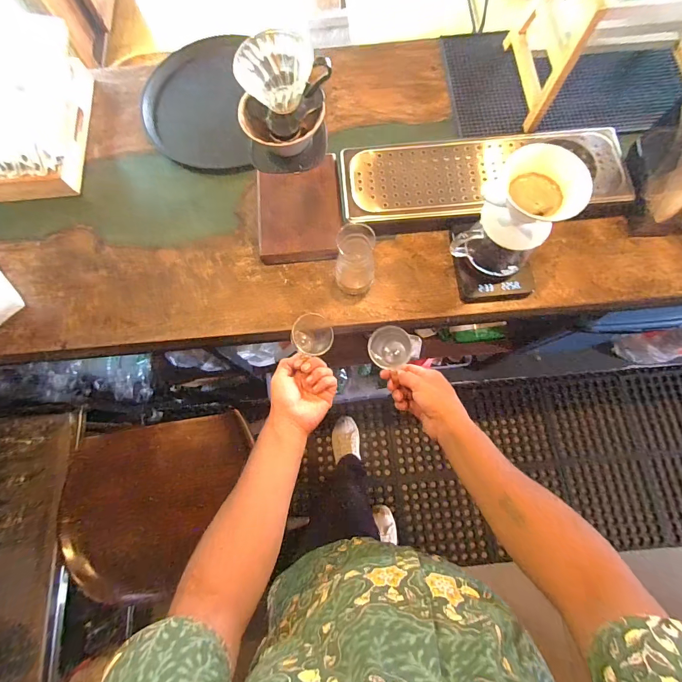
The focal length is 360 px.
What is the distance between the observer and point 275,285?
0.684 metres

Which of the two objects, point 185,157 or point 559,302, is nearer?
point 559,302

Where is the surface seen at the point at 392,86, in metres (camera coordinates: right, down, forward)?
(0.110, -0.543, 0.768)

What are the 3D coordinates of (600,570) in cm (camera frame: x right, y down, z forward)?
(26.5, 23.4, 36.8)

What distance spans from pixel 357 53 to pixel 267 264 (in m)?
0.509

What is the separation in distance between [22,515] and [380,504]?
3.609ft

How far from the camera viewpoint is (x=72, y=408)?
40.69 inches

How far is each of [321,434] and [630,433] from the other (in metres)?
1.246

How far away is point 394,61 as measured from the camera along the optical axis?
0.778 m

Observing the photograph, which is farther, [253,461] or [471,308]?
[471,308]

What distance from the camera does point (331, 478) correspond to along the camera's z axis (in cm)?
140.8

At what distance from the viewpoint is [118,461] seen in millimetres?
821

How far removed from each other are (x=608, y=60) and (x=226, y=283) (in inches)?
40.79

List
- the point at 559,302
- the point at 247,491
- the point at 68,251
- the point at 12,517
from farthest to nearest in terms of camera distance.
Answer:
the point at 12,517
the point at 68,251
the point at 559,302
the point at 247,491

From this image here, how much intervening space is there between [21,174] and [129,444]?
0.606 metres

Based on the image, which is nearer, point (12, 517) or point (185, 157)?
point (185, 157)

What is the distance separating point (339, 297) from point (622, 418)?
142.2cm

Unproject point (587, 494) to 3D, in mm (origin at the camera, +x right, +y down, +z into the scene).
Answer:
(975, 608, 1427)

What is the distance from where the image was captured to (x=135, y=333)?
0.665 m

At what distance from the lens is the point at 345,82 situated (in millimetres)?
753

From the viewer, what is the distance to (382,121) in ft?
2.507

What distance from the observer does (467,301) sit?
2.184 feet

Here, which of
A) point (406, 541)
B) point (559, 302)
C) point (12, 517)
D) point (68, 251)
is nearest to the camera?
point (559, 302)
